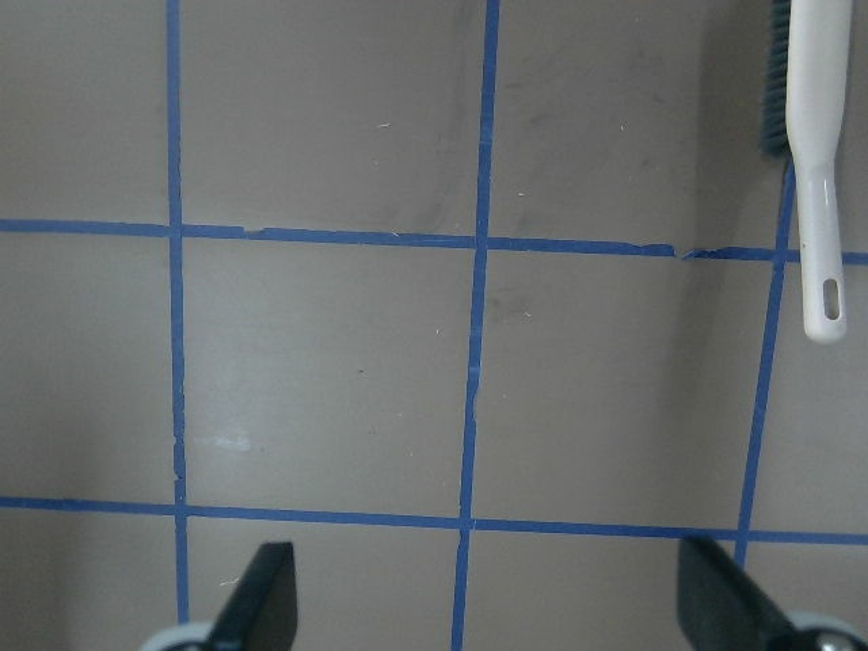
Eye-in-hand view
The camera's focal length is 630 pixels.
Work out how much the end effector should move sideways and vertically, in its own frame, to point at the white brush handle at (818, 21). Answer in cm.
24.0 cm right / 23.4 cm up.
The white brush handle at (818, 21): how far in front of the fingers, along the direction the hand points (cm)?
About 28.5 cm.
